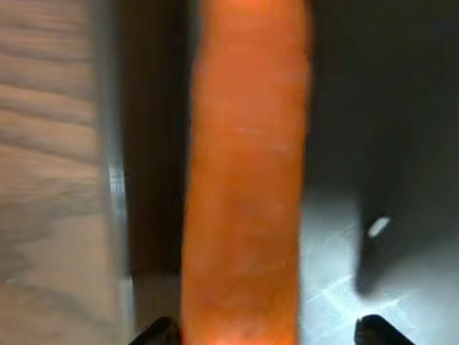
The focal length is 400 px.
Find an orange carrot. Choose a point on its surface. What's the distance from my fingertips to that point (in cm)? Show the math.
Where the fingertips would meet: at (265, 337), depth ≈ 9.5 cm
Orange carrot: at (241, 185), depth ≈ 7.2 cm
Ahead = object depth - fingertip depth = 7.2 - 9.5 = -2.3 cm
Right of the fingertips ≈ -0.4 cm
Down from the fingertips ≈ -3.6 cm
Straight-line distance = √(ahead² + right² + down²) = √((-2.3)² + (-0.4)² + (-3.6)²) = 4.3 cm
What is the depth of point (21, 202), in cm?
10.8
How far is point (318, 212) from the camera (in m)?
0.095
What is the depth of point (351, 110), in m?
0.084
